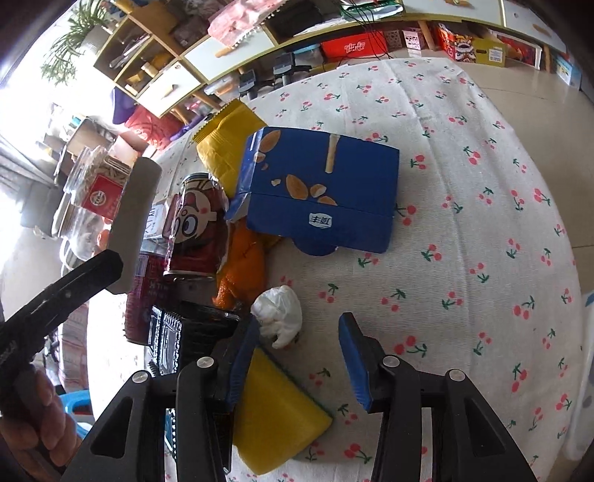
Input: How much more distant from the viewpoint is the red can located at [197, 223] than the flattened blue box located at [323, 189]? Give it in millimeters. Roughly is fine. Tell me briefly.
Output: Close to 24mm.
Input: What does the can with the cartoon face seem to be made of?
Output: Metal
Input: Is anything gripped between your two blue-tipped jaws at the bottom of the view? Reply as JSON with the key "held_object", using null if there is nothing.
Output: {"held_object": null}
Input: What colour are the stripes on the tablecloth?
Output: The tablecloth has no stripes; it is white with a pattern of small red cherries.
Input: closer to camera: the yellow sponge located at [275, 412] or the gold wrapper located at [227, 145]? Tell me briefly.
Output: Looks like the yellow sponge.
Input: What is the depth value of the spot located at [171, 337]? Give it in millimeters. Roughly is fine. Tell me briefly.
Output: 107mm.
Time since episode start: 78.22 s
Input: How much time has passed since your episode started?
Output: 78.22 s
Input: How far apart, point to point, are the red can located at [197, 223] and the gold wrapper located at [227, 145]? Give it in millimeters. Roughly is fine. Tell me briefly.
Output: 61mm or so.
